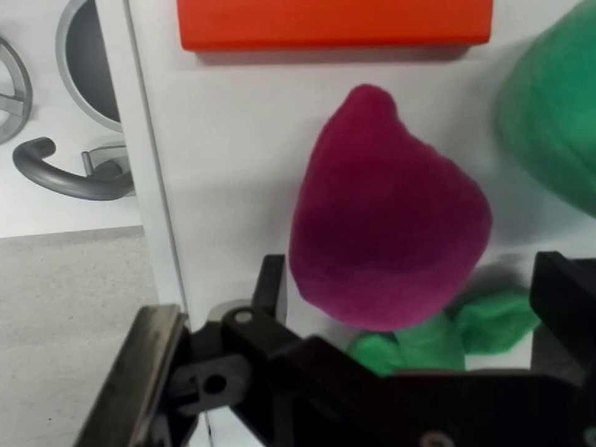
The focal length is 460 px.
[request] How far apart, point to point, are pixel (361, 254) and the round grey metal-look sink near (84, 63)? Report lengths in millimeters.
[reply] The distance is about 507 mm.
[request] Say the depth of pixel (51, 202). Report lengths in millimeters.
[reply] About 561 mm from the camera.
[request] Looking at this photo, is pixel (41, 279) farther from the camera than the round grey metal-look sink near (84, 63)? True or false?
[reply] true
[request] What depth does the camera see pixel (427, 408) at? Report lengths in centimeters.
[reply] Estimated at 7.4 cm.
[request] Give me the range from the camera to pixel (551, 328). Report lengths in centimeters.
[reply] That's 14.4 cm.
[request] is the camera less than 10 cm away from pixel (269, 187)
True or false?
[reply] false
